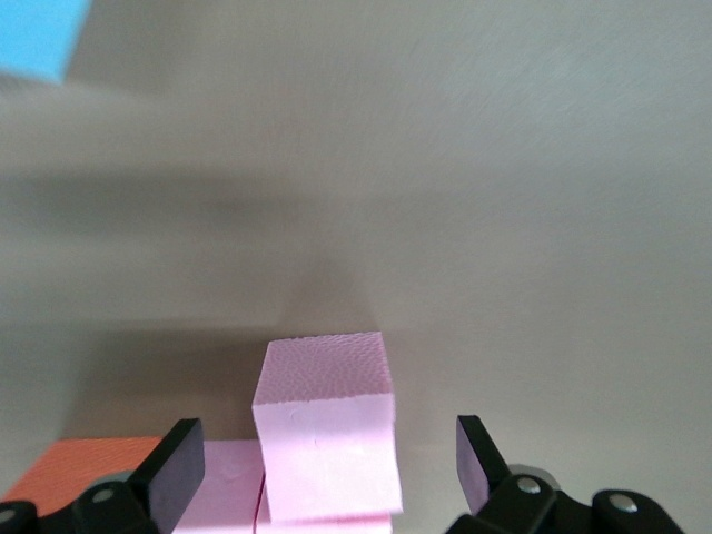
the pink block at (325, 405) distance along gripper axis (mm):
7
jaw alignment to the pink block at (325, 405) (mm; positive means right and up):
-2, +5
